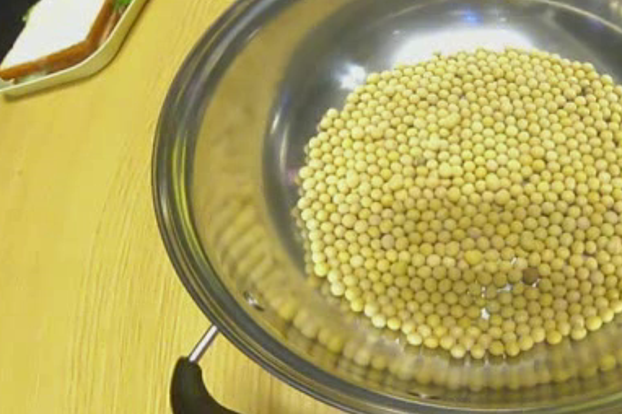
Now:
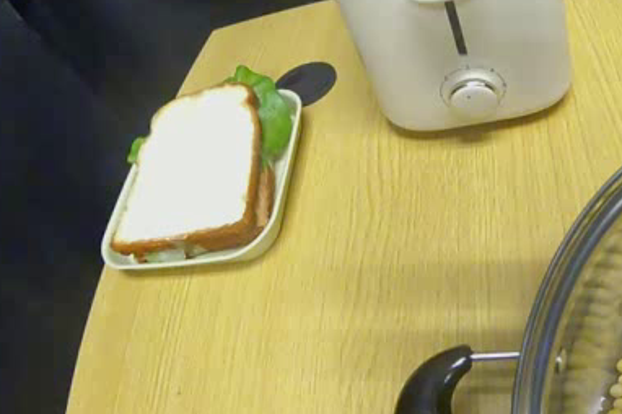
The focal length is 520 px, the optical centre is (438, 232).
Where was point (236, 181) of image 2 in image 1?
[89, 20]
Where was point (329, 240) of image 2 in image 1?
[144, 58]
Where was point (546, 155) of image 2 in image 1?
out of view
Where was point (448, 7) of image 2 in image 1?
out of view
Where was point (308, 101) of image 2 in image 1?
out of view
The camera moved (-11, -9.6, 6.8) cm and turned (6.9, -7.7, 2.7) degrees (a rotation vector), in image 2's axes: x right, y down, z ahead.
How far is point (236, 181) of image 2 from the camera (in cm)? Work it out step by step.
Same point in image 1: (89, 20)
Lens distortion: too large to triangulate
Depth by eye ≈ 27.1 cm
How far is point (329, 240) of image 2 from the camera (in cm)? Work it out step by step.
Same point in image 1: (144, 58)
Lens distortion: too large to triangulate
Depth by eye ≈ 27.8 cm
